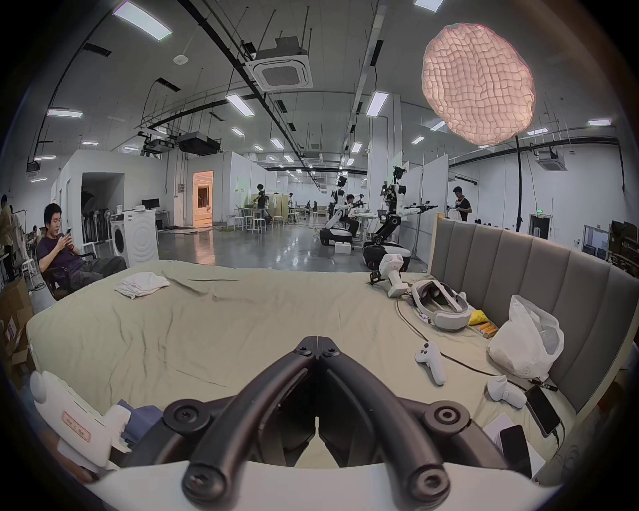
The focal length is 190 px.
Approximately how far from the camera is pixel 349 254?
3.42m

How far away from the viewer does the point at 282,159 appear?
6.78 m

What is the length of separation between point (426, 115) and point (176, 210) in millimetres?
9863

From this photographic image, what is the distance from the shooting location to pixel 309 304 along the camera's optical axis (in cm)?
68.4

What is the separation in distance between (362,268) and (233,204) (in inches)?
225.75

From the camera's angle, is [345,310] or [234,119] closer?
[345,310]

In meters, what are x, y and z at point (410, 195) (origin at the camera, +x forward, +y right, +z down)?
(3.494, 1.885, -1.244)

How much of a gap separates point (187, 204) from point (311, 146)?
552.2 centimetres

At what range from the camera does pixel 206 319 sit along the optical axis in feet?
1.69

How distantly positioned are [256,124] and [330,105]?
113.20 inches

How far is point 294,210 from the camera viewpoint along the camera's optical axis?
21.224 feet

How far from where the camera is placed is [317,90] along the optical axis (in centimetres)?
454.5

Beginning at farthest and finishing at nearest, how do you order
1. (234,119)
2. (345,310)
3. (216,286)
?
(234,119) → (216,286) → (345,310)

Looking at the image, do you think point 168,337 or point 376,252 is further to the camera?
point 376,252

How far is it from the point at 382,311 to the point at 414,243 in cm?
316.9

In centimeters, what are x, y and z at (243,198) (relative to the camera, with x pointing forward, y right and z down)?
(675.2, -296.6, -223.6)

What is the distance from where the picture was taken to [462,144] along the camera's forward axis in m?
5.24

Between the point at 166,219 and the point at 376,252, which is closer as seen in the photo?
the point at 376,252

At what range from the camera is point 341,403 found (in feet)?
0.21

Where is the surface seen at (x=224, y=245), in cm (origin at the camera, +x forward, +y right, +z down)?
(369.2, -203.5, -21.8)

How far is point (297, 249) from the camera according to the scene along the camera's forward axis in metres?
3.61

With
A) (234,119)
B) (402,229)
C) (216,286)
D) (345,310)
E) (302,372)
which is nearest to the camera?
(302,372)

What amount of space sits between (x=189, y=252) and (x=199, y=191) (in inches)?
180.13
